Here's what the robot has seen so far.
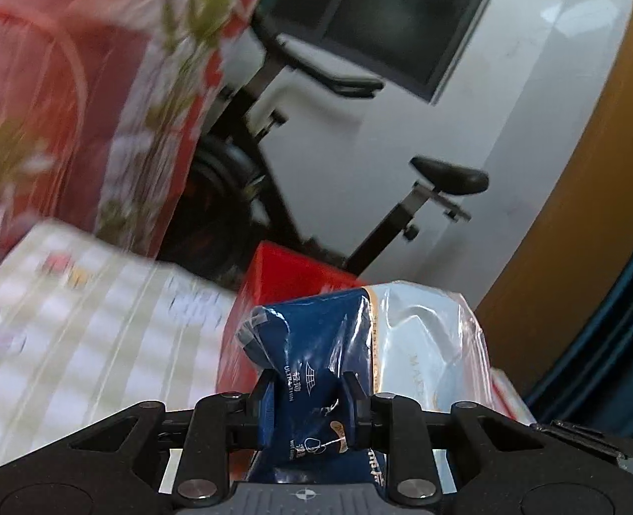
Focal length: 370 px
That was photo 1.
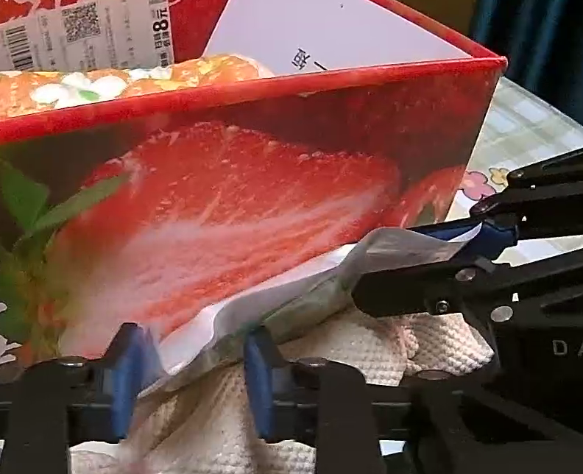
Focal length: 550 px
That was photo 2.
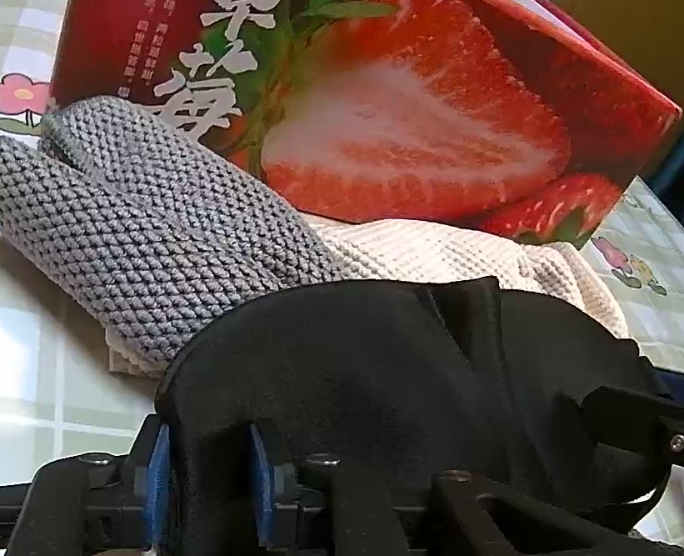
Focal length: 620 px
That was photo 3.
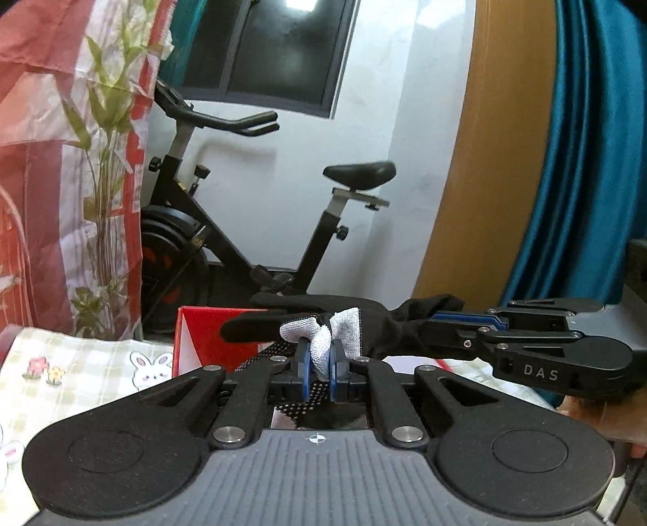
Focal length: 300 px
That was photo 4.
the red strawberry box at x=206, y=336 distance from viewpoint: 14.1 in
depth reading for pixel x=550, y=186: 26.8 in
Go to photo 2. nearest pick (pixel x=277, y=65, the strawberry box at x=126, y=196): The strawberry box at x=126, y=196
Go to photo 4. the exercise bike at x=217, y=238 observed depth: 39.7 in
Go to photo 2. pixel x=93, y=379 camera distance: 3.8 in
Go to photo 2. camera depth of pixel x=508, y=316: 6.1 in
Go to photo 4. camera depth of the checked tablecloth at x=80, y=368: 13.0 in
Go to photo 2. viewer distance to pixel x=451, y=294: 7.3 in
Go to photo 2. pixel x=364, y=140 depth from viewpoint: 8.3 in
